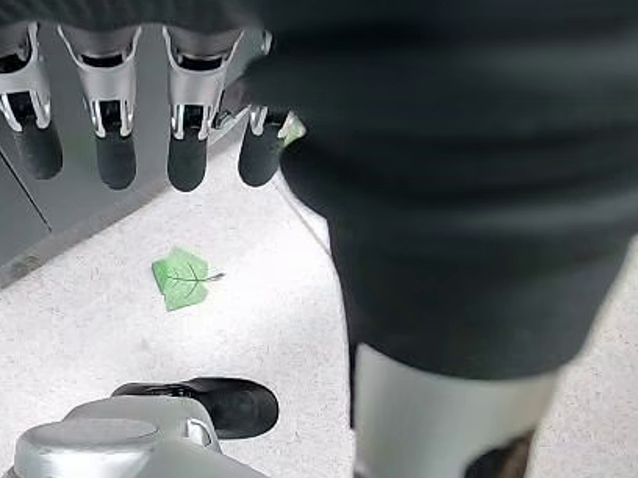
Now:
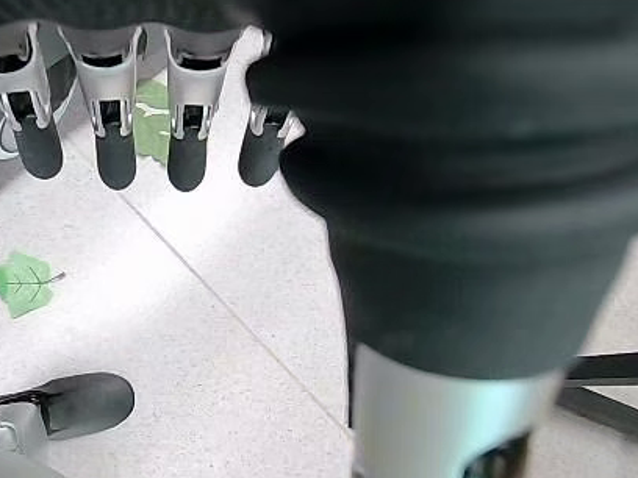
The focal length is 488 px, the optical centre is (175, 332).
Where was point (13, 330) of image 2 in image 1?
[166, 322]
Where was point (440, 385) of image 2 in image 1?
on the gripper
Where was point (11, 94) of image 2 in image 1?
on the gripper
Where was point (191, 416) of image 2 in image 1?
[332, 441]
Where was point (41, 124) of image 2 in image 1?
on the gripper
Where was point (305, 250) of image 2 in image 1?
hidden
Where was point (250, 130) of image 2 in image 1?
on the gripper
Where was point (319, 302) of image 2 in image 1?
hidden
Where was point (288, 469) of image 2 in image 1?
out of view
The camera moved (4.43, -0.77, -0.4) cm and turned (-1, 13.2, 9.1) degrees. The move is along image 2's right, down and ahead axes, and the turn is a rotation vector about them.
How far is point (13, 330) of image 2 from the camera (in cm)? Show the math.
Match in image 1: (166, 322)
Lens distortion: small
Without the rotation = (166, 322) rotated by (1, -13.2, -9.1) degrees = (49, 324)
Shift in x = 49 - 13 = 36 px
Pixels from centre = 49 - 175 = -126 px
Depth = (focal length · move right - pixels from centre · move ahead) / shift = (488 · 4.43 - (-126) · (-0.4)) / 36 = (2161.84 - 50.4) / 36 = 2111.44 / 36 = 58.7 cm
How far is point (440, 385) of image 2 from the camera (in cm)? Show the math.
Match in image 1: it moves with the camera, so can't triangulate
Depth by eye ≈ 6.4 cm
